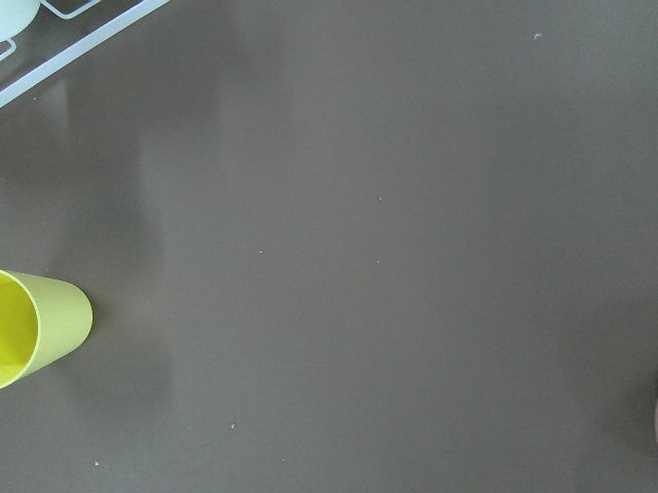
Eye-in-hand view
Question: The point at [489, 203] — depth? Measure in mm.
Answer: 365mm

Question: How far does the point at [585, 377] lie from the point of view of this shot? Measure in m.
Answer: 0.358m

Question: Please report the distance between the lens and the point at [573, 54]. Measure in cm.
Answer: 36.8cm

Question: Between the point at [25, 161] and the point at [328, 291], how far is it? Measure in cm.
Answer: 26.1cm

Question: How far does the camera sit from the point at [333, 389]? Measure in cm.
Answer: 36.3cm

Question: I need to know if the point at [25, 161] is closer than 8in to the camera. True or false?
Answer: false

